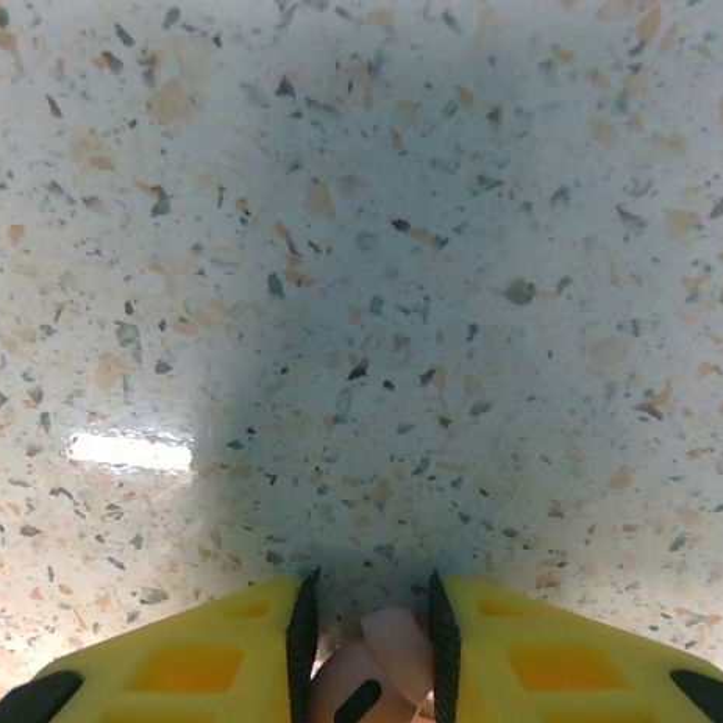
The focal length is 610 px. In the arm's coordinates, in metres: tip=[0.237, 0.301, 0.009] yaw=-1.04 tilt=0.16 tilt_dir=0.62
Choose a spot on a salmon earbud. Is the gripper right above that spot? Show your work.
Salmon earbud: at (369, 690)
Spot straight below the gripper: (372, 608)
Gap right in the image ≈ -0.001 m
Gap up in the image ≈ -0.005 m
Image right, in the arm's axes = (cos(yaw), sin(yaw)) = (cos(-1.04), sin(-1.04)) = (0.506, -0.862)
Image up, in the arm's axes = (-sin(yaw), cos(yaw)) = (0.862, 0.506)
Move = gap right × image right + gap up × image up = -0.001 × (0.506, -0.862) + (-0.005) × (0.862, 0.506) = (-0.005, -0.002) m
Goal = tip + move = (0.237, 0.301) + (-0.005, -0.002) = (0.232, 0.299) m
Distance to move = √((-0.005)² + (-0.002)²) = 0.005 m
Lined up (within 0.02 m)? 0.005 < 0.02, so yes
